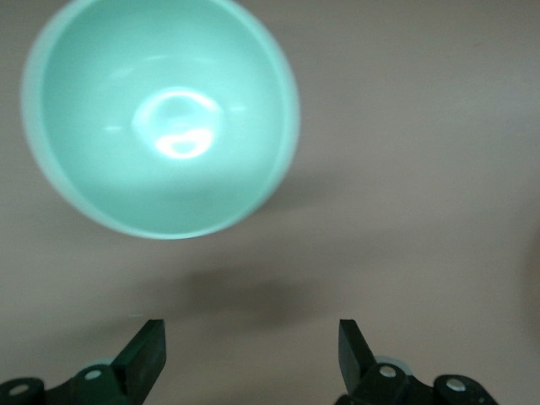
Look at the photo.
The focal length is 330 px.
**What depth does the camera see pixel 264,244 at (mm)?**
251 mm

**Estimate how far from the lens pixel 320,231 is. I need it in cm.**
25.7 cm

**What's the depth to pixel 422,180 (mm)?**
269 mm

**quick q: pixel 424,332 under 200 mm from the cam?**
no

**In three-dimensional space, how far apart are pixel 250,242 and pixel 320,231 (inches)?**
2.2 in

